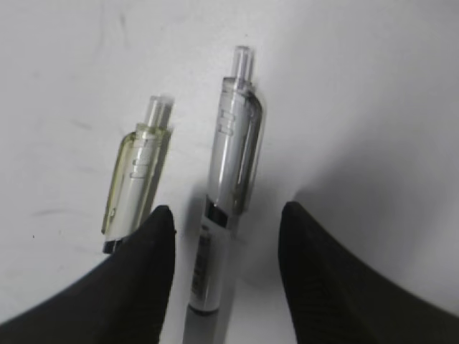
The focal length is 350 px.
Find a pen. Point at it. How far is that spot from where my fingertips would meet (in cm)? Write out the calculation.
Where the fingertips would meet: pixel (227, 232), depth ≈ 12.1 cm
Pen: pixel (234, 150), depth ≈ 11.6 cm
Ahead = object depth - fingertip depth = 11.6 - 12.1 = -0.5 cm
Right of the fingertips ≈ 0.2 cm
Down from the fingertips ≈ -2.8 cm
Distance = √(ahead² + right² + down²) = √((-0.5)² + 0.2² + (-2.8)²) = 2.9 cm
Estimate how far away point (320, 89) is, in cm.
11.4
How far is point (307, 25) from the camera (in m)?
0.111
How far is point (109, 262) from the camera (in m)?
0.082
